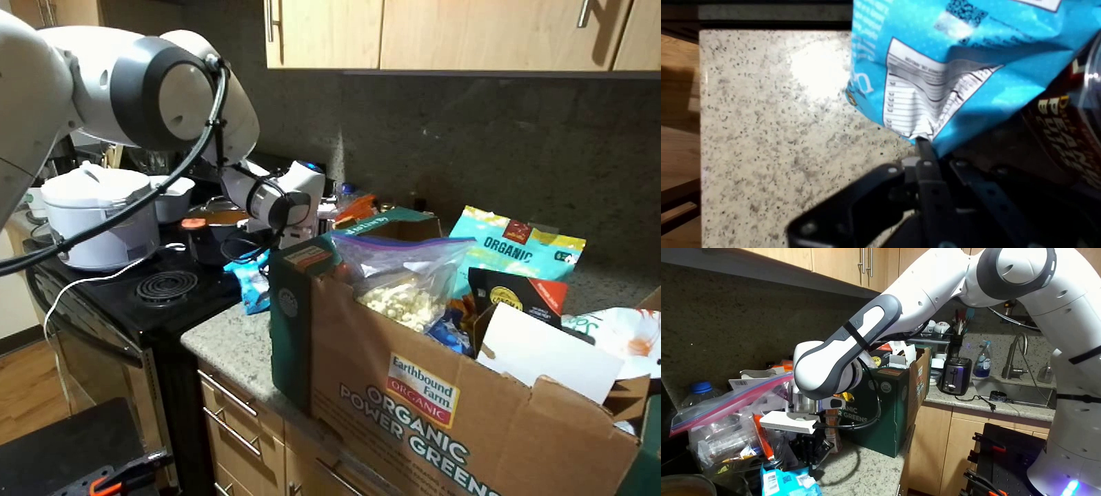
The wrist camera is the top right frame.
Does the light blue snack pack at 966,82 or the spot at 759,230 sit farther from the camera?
the spot at 759,230
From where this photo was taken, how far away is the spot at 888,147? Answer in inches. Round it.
about 9 in
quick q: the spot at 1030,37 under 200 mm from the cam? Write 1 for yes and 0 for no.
1
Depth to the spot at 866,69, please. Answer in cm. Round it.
about 14 cm
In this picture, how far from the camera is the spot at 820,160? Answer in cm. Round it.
about 23 cm
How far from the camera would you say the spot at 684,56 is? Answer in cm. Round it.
about 115 cm
